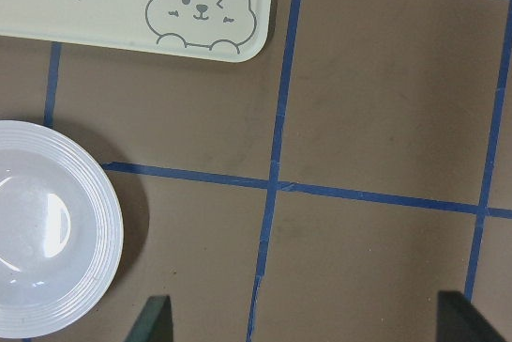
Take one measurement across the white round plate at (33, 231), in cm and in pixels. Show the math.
Actual size ≈ 21.7 cm
Edge pixels: (45, 128), (45, 334)
Size in the image = 334 - 128 = 206 px
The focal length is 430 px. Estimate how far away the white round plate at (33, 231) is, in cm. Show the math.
Distance from the camera = focal length * actual size / size in the image = 430 * 21.7 / 206 = 45.3 cm
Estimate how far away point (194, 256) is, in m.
0.482
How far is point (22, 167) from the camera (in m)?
0.451
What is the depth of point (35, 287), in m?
0.465
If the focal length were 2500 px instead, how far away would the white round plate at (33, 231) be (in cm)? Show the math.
Distance from the camera = focal length * actual size / size in the image = 2500 * 21.7 / 206 = 263.3 cm
